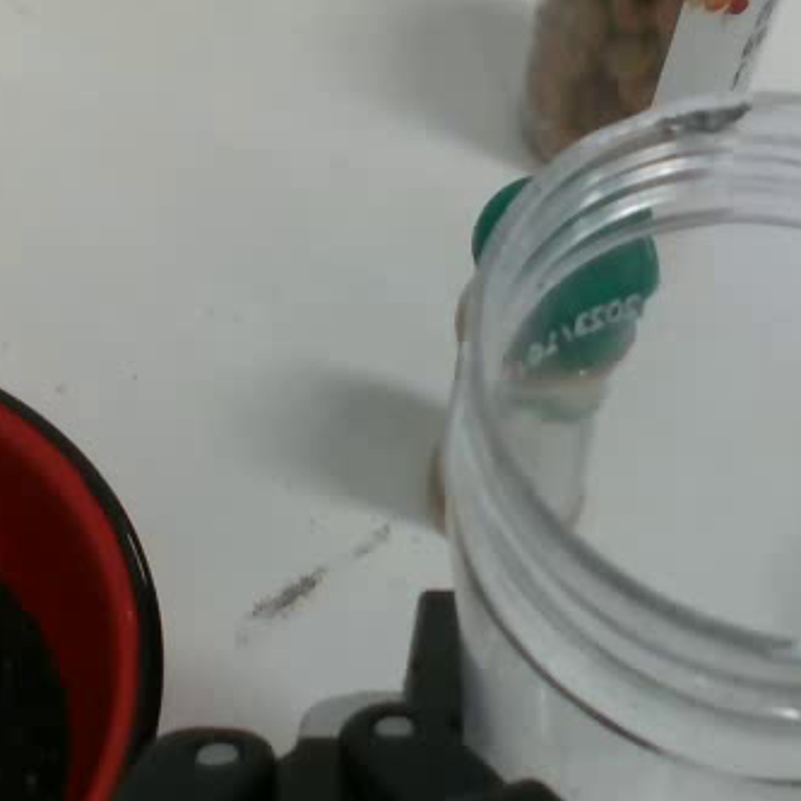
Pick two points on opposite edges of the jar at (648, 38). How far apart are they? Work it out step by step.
True size ≈ 6.5 cm
Edges: (532, 38), (763, 38)
Apparent size = 763 - 532 = 231 px
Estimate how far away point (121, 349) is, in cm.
38.5
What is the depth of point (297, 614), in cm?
35.2
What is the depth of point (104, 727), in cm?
28.0
